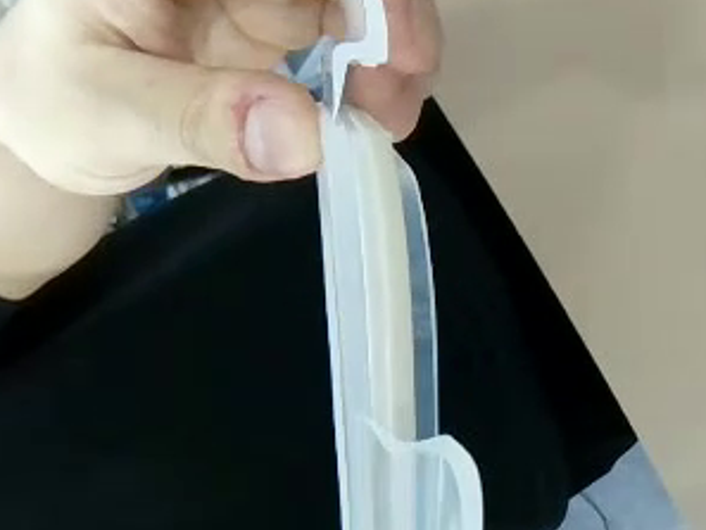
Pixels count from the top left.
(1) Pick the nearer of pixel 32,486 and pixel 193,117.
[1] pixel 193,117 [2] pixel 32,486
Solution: 1
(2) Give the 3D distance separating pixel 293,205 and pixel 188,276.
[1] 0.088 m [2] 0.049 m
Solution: 1
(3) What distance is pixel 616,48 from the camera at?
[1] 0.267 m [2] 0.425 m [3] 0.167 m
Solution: 2
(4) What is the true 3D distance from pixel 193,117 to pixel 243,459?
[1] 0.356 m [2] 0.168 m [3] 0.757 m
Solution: 1
